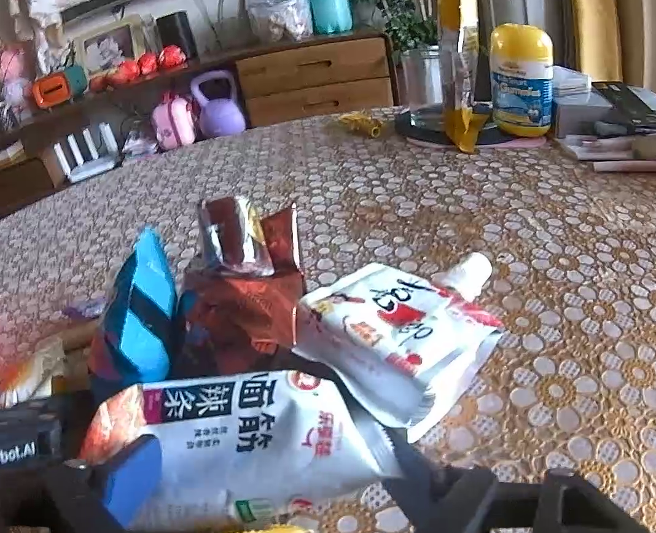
> Estimate, in the real 3D scene, the distance from the white packet at (246, 441) to the surface at (421, 69). Use millimetres. Tell me briefly.
1496 mm or so.
> Estimate, in the real 3D scene, the distance from the surface at (621, 246) to the surface at (433, 447). Use millimetres. Tell me briefly.
197 mm or so.
> Estimate, in the real 3D scene, the distance from the surface at (347, 497) to the surface at (385, 121). Use millimetres. Tell me briefly.
427 mm or so.
> Estimate, in the real 3D scene, the distance from the surface at (174, 522) to the surface at (496, 154). Use millimetres. Tell me briefly.
380 mm or so.
> Tell me which of the white packet at (246, 441) and the surface at (621, 246) sits nearer to the lens. Tell me briefly.
That's the white packet at (246, 441).
